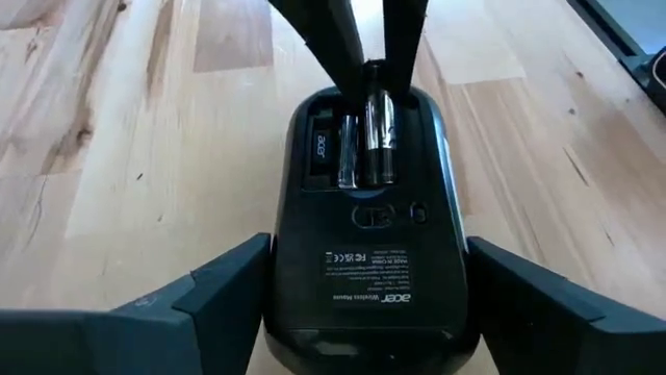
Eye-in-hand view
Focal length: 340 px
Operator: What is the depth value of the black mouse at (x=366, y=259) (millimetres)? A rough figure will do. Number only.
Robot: 89
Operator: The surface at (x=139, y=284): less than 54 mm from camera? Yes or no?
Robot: no
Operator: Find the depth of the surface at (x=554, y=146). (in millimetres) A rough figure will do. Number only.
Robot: 156
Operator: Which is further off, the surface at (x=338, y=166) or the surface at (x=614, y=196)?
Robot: surface at (x=614, y=196)
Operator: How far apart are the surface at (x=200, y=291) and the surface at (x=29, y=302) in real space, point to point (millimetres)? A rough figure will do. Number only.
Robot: 104
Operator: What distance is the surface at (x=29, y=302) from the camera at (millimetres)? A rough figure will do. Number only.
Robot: 122
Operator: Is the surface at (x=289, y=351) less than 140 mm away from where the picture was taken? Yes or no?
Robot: yes
